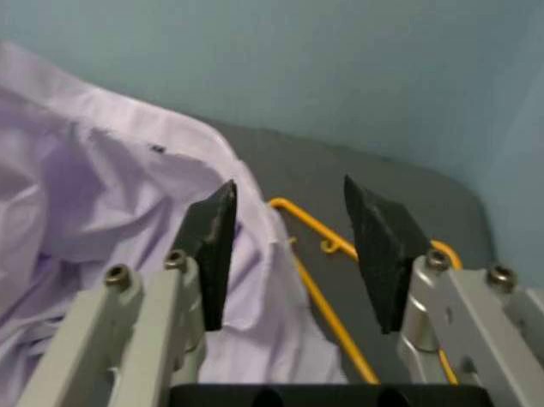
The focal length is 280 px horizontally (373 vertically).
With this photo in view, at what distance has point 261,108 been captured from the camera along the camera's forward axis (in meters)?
0.62

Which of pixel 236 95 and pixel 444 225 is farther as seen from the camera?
pixel 236 95

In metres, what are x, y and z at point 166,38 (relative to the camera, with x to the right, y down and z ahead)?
(-0.233, -0.276, 0.614)

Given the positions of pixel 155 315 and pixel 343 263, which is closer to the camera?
pixel 155 315

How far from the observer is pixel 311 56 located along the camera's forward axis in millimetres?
519

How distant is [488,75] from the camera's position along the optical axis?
430 millimetres

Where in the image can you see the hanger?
(329, 315)

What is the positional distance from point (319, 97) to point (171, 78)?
0.36 meters

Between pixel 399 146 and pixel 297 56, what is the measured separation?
0.24 meters

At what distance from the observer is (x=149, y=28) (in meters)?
0.62

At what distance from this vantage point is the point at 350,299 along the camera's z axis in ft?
1.25

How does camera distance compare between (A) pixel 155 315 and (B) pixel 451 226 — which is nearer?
(A) pixel 155 315

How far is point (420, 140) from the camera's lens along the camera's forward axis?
52.7 cm

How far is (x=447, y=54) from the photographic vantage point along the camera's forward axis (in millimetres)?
436

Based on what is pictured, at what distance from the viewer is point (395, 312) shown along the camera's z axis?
0.318 ft

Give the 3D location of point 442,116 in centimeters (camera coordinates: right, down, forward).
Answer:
(29.8, -11.5, 48.8)

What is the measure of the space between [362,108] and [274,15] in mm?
209

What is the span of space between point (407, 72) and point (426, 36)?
49 millimetres
